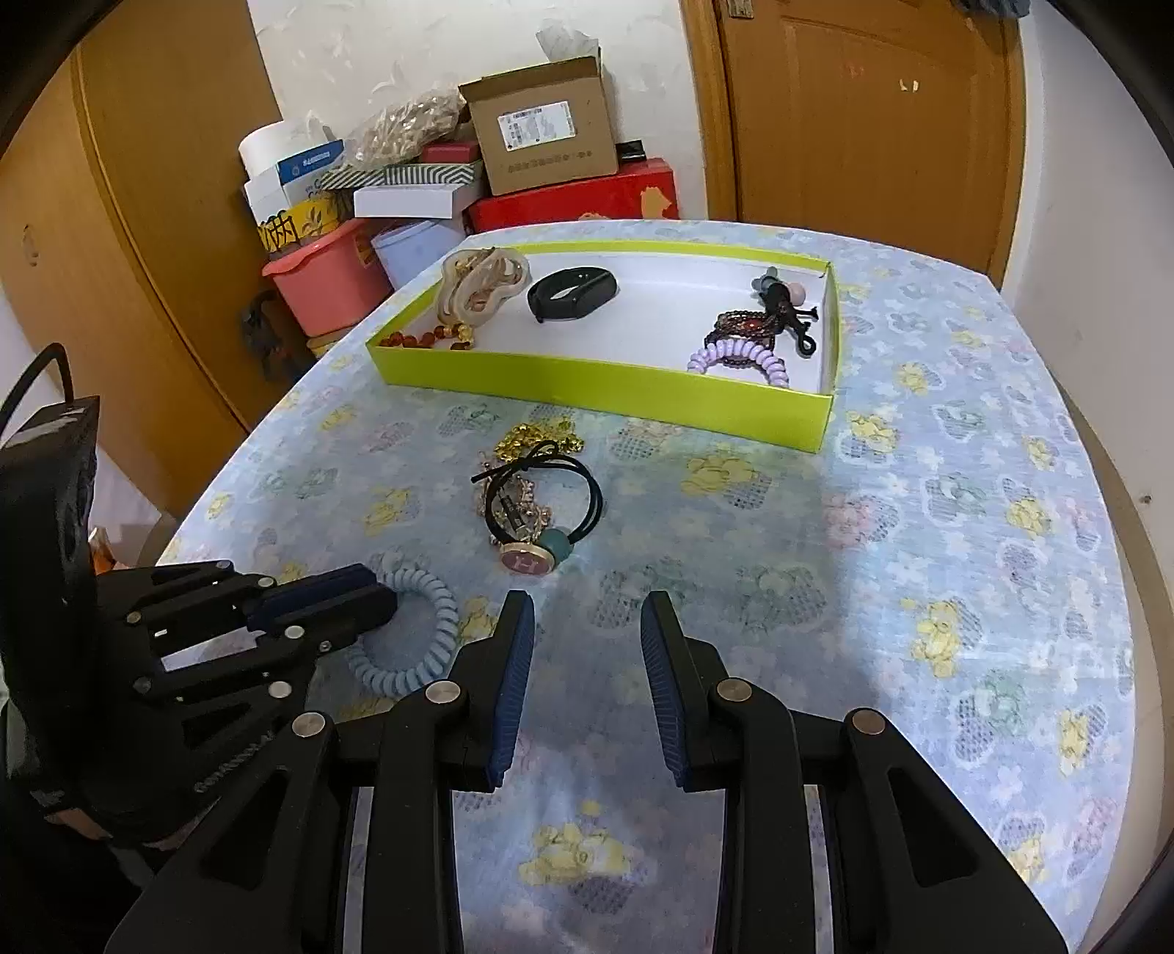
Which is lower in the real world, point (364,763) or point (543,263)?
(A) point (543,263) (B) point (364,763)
A
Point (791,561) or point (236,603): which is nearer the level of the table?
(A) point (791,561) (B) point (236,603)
A
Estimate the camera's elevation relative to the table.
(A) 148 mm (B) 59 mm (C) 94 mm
A
